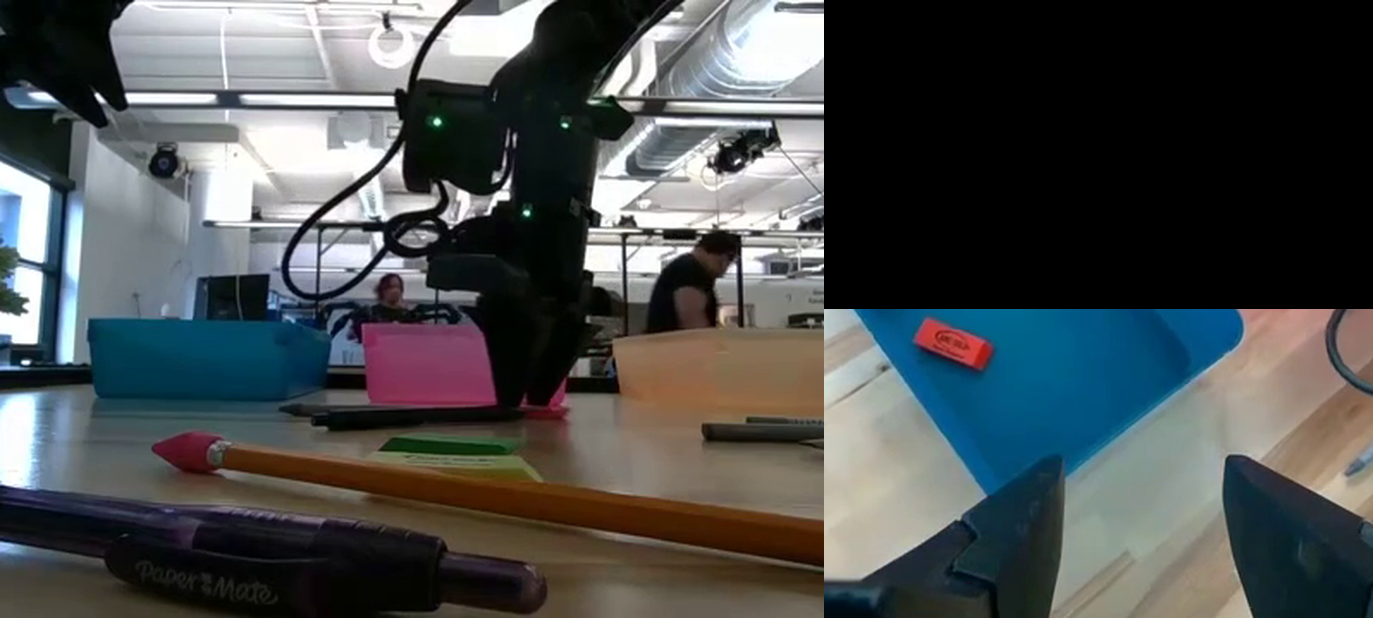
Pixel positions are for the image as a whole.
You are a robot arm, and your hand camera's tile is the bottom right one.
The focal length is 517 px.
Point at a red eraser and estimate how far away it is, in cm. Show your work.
Position in the image: (955, 344)
Opposite edges: (919, 329), (988, 358)
Size in the image = √((988 - 919)² + (358 - 329)²) = 75 px
True size ≈ 5.0 cm
Depth = focal length × true size / size in the image = 517 × 5.0 / 75 = 34.5 cm
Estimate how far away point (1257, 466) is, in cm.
10.0
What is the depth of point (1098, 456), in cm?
35.0
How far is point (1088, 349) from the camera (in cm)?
37.0
